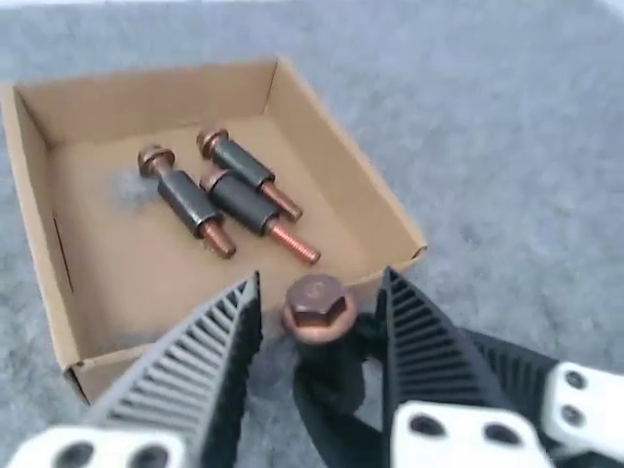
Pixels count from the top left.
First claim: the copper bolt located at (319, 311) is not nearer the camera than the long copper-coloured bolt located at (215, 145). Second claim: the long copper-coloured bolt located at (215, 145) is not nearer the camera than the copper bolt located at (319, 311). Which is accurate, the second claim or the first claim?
The second claim

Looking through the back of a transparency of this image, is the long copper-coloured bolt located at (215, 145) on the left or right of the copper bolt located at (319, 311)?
Right

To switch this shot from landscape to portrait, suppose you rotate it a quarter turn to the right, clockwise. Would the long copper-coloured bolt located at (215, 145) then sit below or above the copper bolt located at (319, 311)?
Above

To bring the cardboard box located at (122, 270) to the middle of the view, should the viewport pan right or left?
Left

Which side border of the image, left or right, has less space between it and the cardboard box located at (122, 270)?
Left

